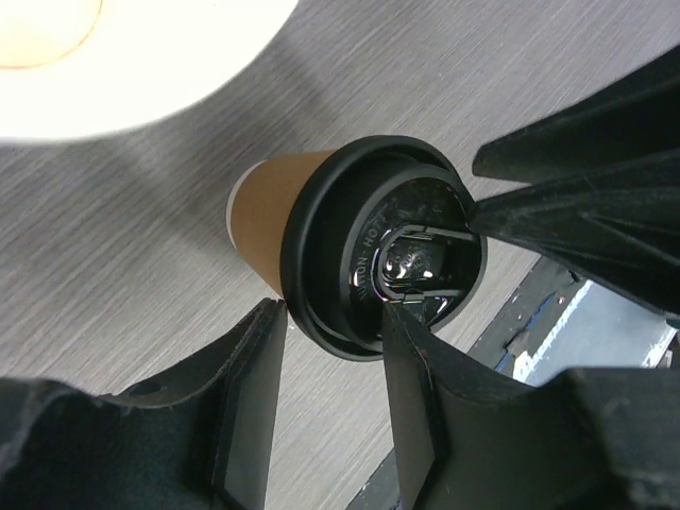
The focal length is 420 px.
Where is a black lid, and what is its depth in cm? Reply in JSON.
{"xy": [376, 231], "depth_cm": 14.2}
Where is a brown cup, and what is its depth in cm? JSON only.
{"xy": [262, 197], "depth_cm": 17.2}
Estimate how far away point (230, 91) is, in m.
0.199
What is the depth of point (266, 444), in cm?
11.2
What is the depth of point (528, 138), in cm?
15.4
